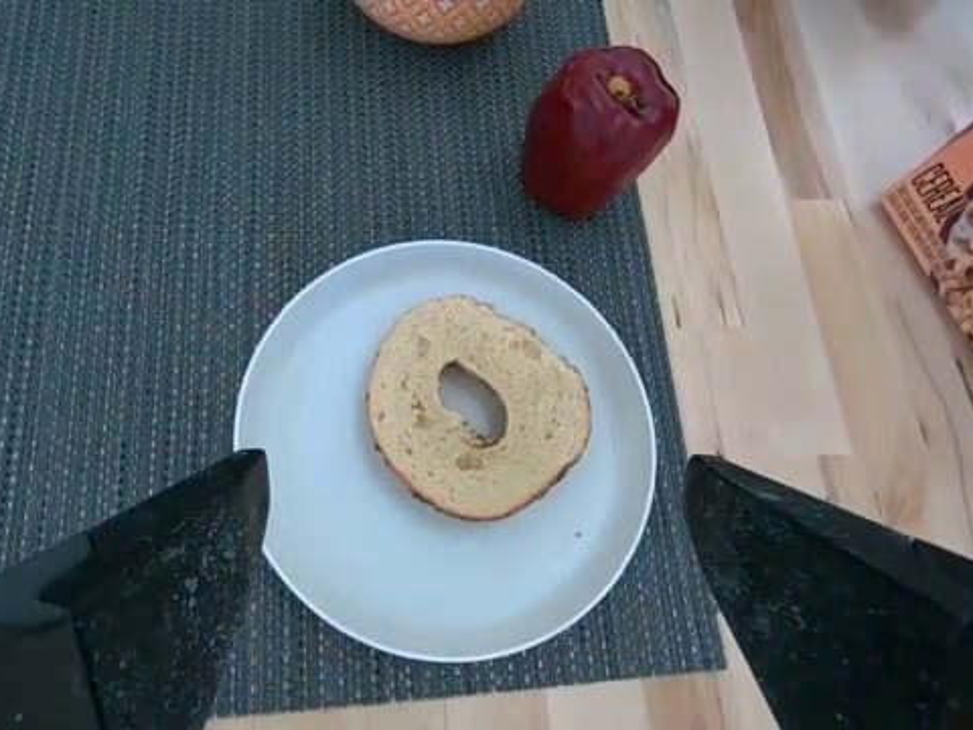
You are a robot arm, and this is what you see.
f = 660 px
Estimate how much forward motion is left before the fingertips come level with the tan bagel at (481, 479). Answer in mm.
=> 157 millimetres
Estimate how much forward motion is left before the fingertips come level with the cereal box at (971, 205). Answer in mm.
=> 258 millimetres
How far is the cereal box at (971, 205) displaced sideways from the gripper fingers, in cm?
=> Right: 28.3 centimetres
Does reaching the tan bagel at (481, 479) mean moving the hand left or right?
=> Right
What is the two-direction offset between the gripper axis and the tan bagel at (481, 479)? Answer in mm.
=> Right: 17 millimetres and down: 90 millimetres
